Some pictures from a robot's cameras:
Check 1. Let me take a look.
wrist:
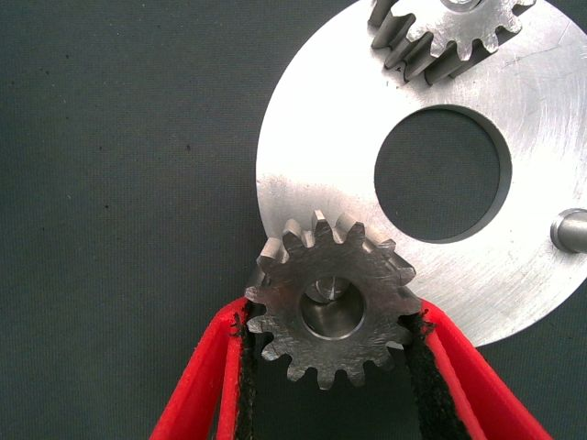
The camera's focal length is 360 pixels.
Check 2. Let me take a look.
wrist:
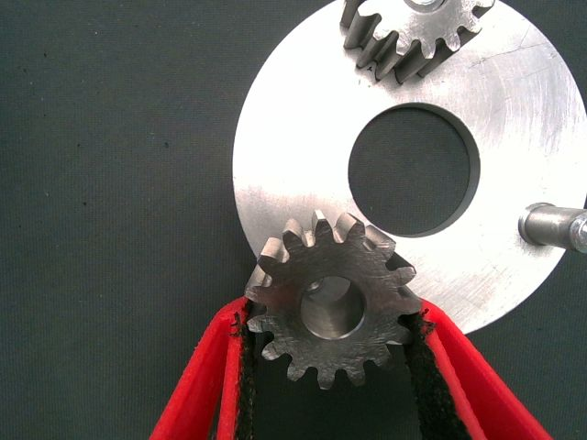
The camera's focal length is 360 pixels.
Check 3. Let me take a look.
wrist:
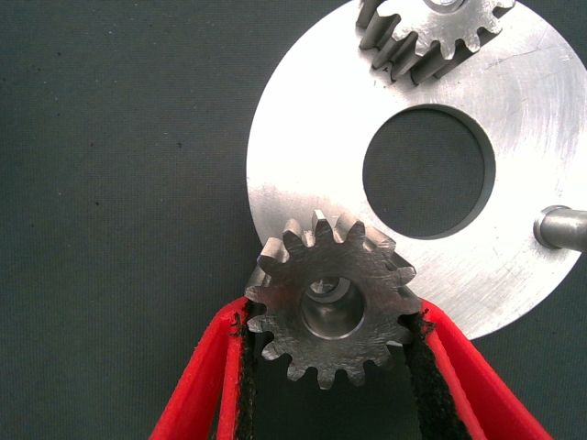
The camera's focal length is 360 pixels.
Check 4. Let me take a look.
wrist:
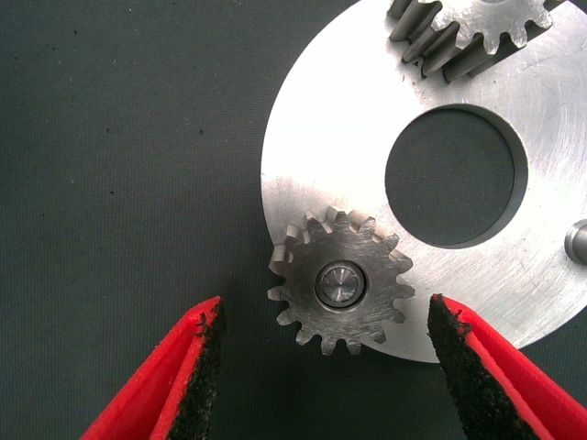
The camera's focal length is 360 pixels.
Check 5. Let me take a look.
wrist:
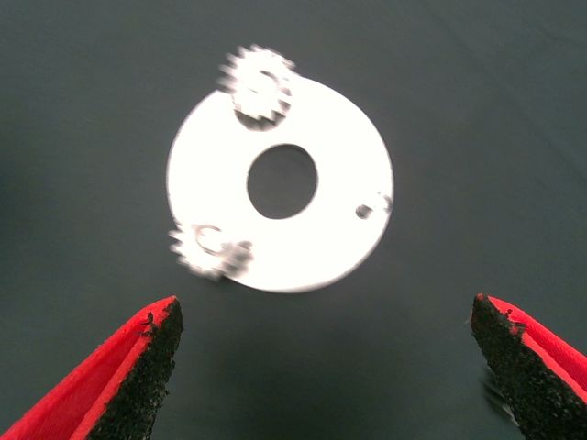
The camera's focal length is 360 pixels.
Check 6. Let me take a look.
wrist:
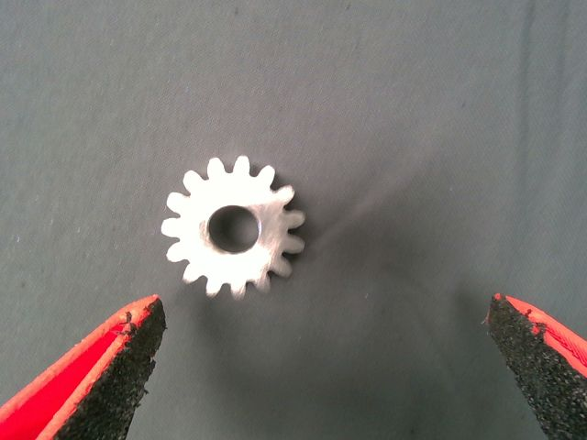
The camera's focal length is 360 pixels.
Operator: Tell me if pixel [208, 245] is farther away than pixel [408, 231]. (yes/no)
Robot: no
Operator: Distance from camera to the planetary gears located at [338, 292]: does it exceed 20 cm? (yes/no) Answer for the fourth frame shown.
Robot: no
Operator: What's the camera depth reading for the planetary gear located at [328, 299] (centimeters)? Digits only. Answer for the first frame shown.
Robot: 9.1
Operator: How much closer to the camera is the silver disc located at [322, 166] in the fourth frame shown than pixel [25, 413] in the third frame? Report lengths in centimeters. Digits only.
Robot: 2.5
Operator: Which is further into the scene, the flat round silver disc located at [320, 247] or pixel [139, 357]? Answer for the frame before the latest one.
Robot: flat round silver disc located at [320, 247]
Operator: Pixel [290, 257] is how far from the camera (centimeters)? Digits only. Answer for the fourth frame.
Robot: 9.7
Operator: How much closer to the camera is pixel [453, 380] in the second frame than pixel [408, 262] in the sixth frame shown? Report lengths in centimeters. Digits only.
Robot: 6.3
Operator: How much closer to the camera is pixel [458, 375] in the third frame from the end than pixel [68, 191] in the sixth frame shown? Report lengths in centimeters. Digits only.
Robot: 3.9
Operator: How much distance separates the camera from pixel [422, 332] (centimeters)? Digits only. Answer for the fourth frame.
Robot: 12.9
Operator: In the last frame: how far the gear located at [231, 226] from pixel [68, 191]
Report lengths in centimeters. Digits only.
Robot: 5.9
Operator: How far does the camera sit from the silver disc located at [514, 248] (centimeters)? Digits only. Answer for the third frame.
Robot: 13.4
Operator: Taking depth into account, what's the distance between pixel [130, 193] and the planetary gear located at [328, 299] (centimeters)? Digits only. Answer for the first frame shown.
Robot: 9.0
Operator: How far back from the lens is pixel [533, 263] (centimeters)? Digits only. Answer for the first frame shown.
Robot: 13.1
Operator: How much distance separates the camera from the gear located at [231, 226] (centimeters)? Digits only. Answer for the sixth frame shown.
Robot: 12.6
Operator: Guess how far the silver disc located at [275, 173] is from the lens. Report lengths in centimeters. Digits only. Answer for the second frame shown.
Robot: 13.1
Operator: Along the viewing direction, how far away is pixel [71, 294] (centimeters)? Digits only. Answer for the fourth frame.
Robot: 13.2
